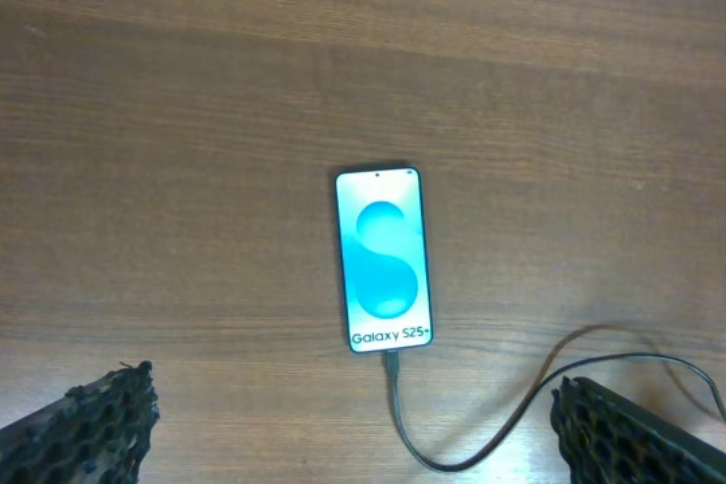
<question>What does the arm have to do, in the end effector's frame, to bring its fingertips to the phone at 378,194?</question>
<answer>Right by 14mm, then down by 58mm, then forward by 289mm</answer>
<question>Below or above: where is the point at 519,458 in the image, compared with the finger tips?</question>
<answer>Below</answer>
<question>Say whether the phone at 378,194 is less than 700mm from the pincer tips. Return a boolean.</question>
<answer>True</answer>
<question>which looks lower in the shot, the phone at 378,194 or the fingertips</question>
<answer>The fingertips</answer>
